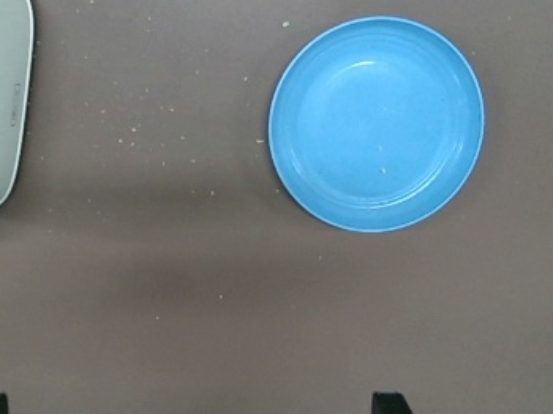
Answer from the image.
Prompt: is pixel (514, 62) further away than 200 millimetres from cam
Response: yes

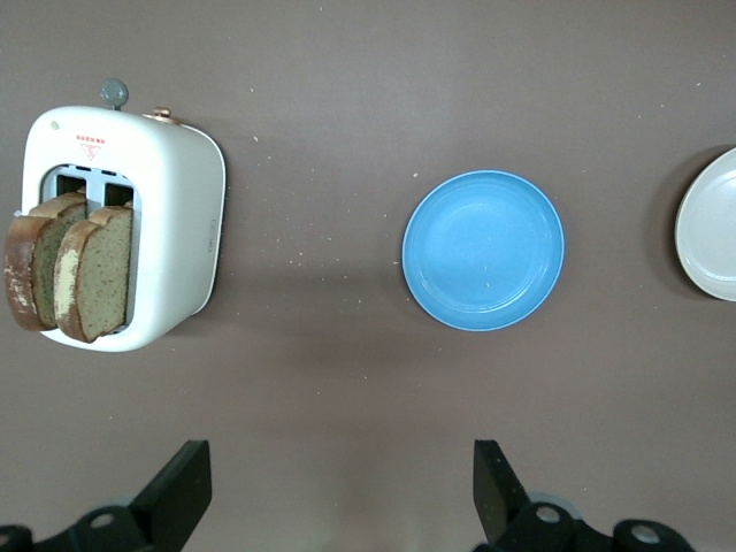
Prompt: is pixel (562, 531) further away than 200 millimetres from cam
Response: no

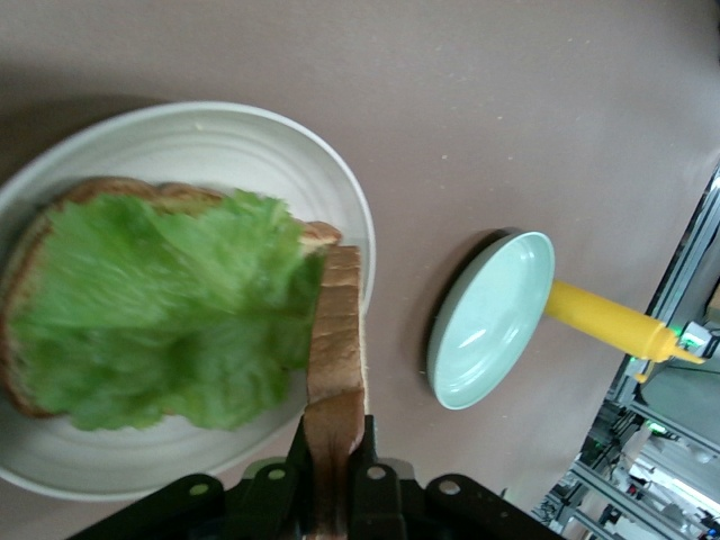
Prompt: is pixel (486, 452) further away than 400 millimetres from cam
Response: yes

